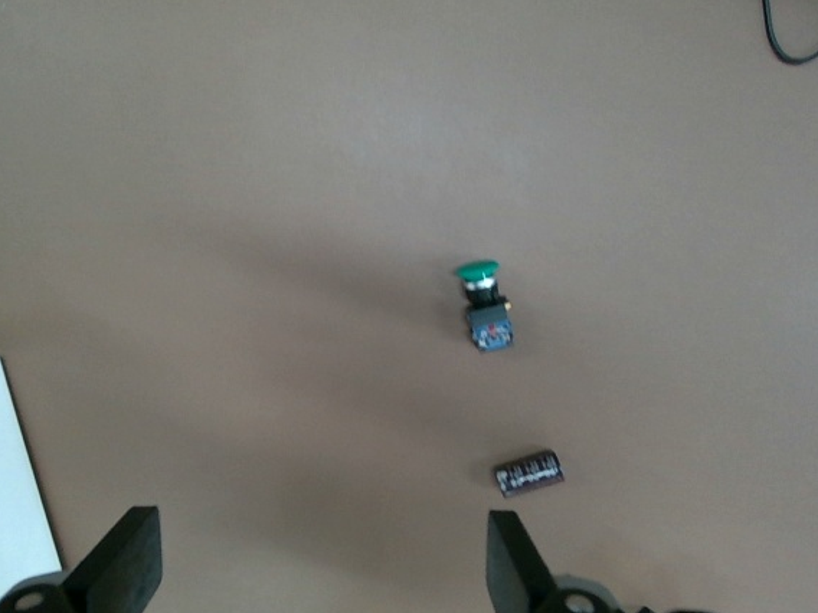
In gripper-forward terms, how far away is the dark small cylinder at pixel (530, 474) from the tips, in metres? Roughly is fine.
Roughly 0.36 metres.
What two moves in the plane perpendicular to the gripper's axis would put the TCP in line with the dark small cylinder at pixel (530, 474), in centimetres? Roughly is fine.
Right by 17 centimetres, then down by 13 centimetres.
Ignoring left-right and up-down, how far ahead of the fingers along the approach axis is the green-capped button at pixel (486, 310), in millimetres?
Roughly 342 millimetres.
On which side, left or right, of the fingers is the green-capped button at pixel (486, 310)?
Right.
